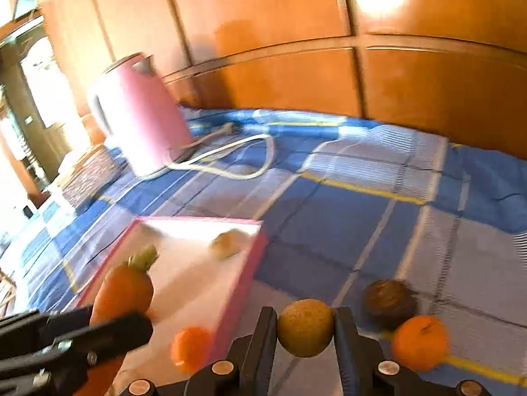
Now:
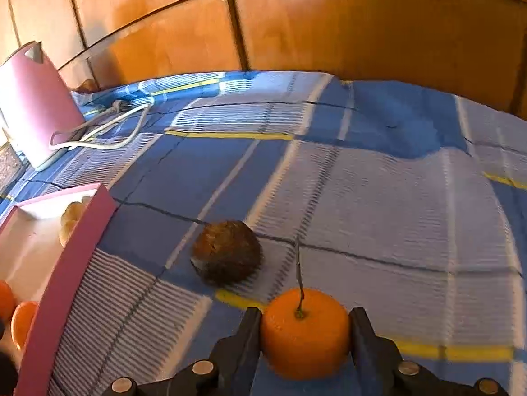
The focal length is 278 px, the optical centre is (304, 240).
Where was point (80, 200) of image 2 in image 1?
[229, 232]
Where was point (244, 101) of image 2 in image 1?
[374, 157]
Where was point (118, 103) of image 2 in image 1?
[229, 125]
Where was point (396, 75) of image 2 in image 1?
[495, 142]
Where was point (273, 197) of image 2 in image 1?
[415, 258]
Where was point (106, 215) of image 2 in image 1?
[261, 251]
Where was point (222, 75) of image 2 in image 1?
[342, 119]
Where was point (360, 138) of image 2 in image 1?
[476, 212]
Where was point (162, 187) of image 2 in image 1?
[313, 232]
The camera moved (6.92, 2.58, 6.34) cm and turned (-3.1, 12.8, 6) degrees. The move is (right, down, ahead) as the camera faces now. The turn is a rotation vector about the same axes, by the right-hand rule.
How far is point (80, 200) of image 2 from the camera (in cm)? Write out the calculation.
Same point in image 1: (229, 232)
Lens distortion: too large to triangulate
Depth by eye ≈ 19.3 cm
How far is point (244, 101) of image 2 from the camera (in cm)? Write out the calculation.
Same point in image 1: (374, 157)
Lens distortion: too large to triangulate
Depth by eye ≈ 28.8 cm
